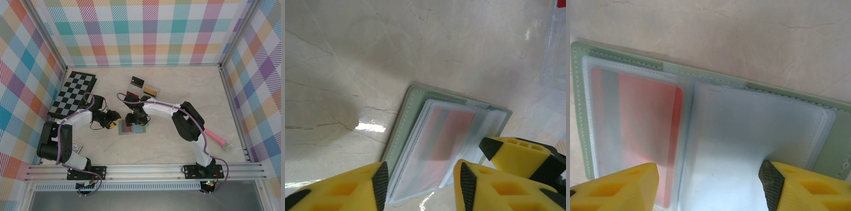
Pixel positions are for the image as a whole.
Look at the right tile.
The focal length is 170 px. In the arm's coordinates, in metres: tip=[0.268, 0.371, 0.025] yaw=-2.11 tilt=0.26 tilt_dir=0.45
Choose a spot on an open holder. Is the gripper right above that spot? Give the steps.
Open holder: pixel (746, 145)
Where the gripper would land: (712, 166)
Gap right in the picture ≈ 0.018 m
Gap up in the picture ≈ 0.015 m
Picture right, in the arm's axes = (cos(yaw), sin(yaw)) = (cos(-2.11), sin(-2.11)) = (-0.513, -0.858)
Picture up, in the arm's axes = (-sin(yaw), cos(yaw)) = (0.858, -0.513)
Move = gap right × picture right + gap up × picture up = 0.018 × (-0.513, -0.858) + 0.015 × (0.858, -0.513) = (0.004, -0.023) m
Target = tip + move = (0.268, 0.371) + (0.004, -0.023) = (0.272, 0.348) m
Distance to move = √(0.004² + (-0.023)²) = 0.023 m
Lined up (within 0.02 m)? 0.023 ≥ 0.02, so no
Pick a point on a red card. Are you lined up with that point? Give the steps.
Red card: pixel (649, 132)
Where the gripper would land: (712, 166)
Gap right in the picture ≈ -0.039 m
Gap up in the picture ≈ 0.015 m
Picture right, in the arm's axes = (cos(yaw), sin(yaw)) = (cos(-2.11), sin(-2.11)) = (-0.513, -0.858)
Picture up, in the arm's axes = (-sin(yaw), cos(yaw)) = (0.858, -0.513)
Move = gap right × picture right + gap up × picture up = -0.039 × (-0.513, -0.858) + 0.015 × (0.858, -0.513) = (0.033, 0.026) m
Target = tip + move = (0.268, 0.371) + (0.033, 0.026) = (0.301, 0.397) m
Distance to move = √(0.033² + 0.026²) = 0.042 m
Lined up (within 0.02 m)? 0.042 ≥ 0.02, so no
